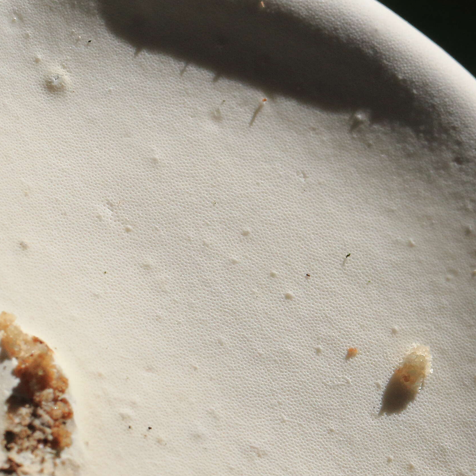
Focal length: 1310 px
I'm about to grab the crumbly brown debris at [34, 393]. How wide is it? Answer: roughly 0.5cm
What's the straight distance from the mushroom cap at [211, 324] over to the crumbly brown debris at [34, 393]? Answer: roughly 1.9cm
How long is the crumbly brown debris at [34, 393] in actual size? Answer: roughly 1.2cm
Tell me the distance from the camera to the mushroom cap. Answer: roughly 12.0cm
